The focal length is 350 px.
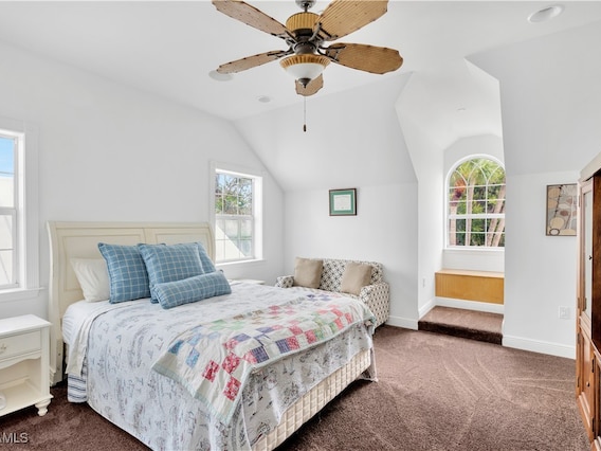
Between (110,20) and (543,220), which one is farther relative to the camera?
(543,220)

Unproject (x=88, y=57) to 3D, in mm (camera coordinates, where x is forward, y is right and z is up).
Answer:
(2864, -1762, 1392)

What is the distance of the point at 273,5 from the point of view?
220 centimetres

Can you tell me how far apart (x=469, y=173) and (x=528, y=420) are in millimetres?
3792

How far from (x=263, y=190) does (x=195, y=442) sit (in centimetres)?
383

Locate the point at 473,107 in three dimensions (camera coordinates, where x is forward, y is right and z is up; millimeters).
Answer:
(3963, 1944, 1328)

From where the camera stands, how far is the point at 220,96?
3.78 metres

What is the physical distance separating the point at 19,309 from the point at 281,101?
123 inches

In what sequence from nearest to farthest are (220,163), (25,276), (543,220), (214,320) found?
(214,320), (25,276), (543,220), (220,163)

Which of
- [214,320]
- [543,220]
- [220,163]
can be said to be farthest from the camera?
[220,163]

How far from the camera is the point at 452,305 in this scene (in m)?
5.07

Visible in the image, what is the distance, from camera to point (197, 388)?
5.73 ft

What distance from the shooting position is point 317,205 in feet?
17.2

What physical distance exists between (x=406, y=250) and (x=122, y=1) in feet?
12.5

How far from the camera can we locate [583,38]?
2.56 meters

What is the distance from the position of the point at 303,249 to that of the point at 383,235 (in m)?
1.30

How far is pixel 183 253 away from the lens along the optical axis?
310 centimetres

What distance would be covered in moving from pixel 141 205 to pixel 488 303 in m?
4.55

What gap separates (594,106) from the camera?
2.90 m

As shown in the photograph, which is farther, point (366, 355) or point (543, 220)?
point (543, 220)

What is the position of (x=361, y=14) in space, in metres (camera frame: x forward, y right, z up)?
(1.55, 0.27, 0.94)

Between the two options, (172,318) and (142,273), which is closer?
(172,318)

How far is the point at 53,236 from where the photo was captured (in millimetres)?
2843
